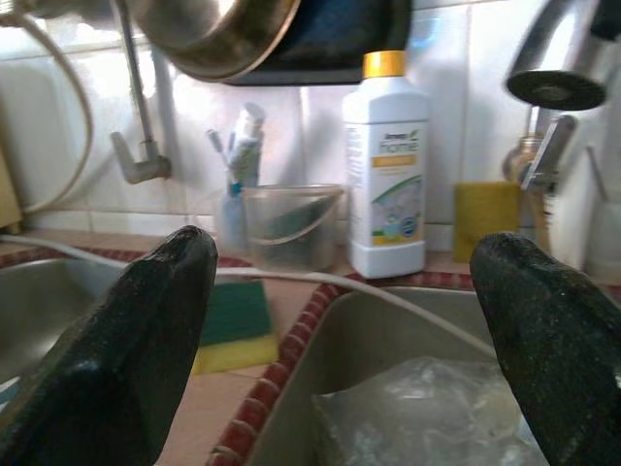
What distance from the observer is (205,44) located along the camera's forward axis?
42.0 cm

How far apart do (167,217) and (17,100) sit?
1.012ft

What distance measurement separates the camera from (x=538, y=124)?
0.392 metres

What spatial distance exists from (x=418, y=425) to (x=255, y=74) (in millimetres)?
410

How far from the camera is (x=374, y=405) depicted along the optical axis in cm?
35.7

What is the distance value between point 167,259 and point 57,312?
2.024 ft

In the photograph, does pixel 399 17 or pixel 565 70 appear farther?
pixel 399 17

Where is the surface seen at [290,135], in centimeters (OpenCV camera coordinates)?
(-2.6, -12.1, 50.0)

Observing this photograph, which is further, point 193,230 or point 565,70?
point 565,70

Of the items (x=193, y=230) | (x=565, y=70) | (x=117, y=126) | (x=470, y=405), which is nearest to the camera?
(x=193, y=230)

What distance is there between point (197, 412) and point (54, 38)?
58.7 centimetres

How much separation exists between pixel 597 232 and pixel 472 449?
23.8 centimetres

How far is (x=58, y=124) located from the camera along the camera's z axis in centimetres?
60.4

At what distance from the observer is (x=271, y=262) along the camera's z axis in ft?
1.380

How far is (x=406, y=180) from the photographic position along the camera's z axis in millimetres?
388

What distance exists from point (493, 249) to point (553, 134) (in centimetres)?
31.6

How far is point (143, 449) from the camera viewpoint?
0.211 feet

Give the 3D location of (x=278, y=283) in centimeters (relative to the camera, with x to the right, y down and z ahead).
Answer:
(-3.4, 5.8, 41.9)

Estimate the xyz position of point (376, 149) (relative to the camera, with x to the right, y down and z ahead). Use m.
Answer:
(0.064, -0.077, 0.375)

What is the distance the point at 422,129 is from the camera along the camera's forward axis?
37.9cm

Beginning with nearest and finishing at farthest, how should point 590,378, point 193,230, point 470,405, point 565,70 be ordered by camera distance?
point 590,378
point 193,230
point 565,70
point 470,405

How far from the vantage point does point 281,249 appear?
411 mm

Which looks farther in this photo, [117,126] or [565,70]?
[117,126]
